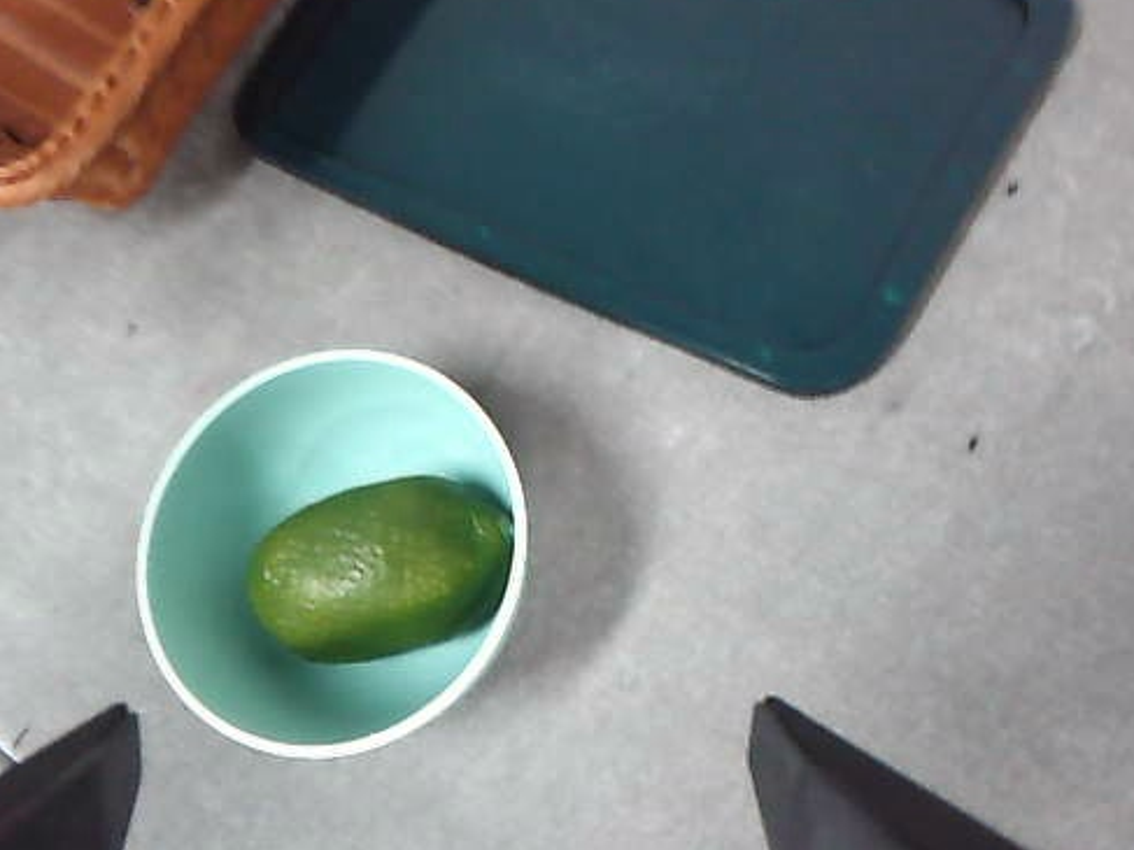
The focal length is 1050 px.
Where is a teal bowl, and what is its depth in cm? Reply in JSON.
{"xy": [329, 422], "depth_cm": 34.7}
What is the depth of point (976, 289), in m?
0.32
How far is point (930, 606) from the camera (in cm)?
30.1
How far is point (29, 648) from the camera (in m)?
0.39
